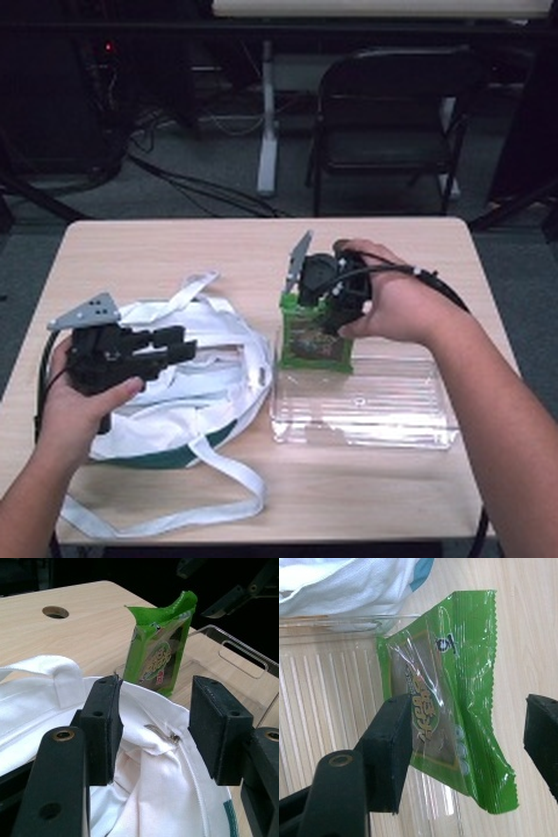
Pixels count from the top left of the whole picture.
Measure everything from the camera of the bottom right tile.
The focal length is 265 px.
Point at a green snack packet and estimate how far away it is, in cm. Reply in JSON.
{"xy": [456, 710], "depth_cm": 13.7}
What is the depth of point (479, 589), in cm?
29.8
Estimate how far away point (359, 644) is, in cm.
24.8
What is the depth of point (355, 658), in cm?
24.8
